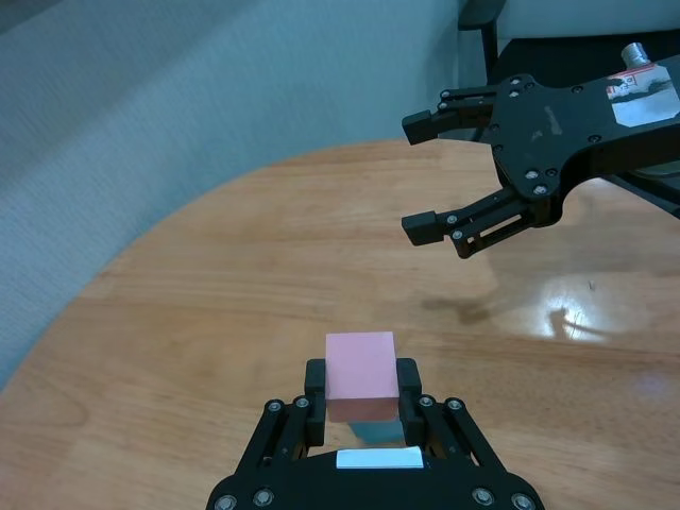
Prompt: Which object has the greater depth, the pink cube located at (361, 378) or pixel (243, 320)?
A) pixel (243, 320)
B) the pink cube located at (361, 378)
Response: A

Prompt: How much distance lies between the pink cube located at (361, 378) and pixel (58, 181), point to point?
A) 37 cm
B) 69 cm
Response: A

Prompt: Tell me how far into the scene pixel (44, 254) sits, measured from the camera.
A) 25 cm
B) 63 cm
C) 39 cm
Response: C

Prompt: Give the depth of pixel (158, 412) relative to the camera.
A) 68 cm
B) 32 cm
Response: B

